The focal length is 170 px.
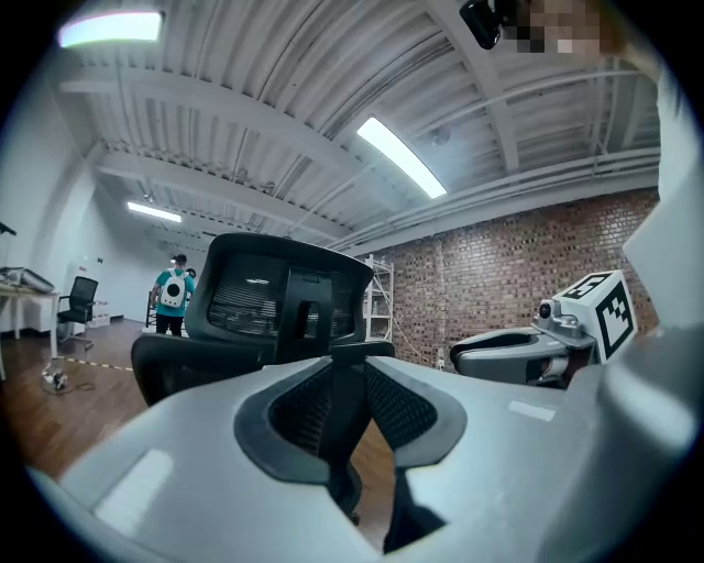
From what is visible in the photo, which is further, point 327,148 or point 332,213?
point 332,213

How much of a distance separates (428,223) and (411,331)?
183.7 centimetres

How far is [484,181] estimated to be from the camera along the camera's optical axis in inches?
73.26

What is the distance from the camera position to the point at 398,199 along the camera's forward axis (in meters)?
2.464

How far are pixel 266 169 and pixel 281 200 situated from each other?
73.8 cm

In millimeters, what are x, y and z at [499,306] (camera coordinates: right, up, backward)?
(1870, -353, -1689)

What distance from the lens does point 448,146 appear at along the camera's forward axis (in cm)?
149.5

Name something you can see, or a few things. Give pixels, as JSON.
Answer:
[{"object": "chair", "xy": [281, 302]}]

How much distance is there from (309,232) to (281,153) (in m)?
2.259

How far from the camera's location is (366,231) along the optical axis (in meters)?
3.103

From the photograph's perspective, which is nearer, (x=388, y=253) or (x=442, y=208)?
(x=442, y=208)

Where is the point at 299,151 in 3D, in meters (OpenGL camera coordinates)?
(-0.576, 1.386, -1.494)

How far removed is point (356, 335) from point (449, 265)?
2.458m

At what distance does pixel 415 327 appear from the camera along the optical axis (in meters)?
2.535

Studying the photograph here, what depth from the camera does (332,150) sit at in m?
1.635

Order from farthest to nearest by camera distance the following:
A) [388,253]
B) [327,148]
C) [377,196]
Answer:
[388,253]
[377,196]
[327,148]

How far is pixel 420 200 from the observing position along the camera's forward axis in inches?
102.11

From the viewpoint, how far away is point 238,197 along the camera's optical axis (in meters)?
2.264
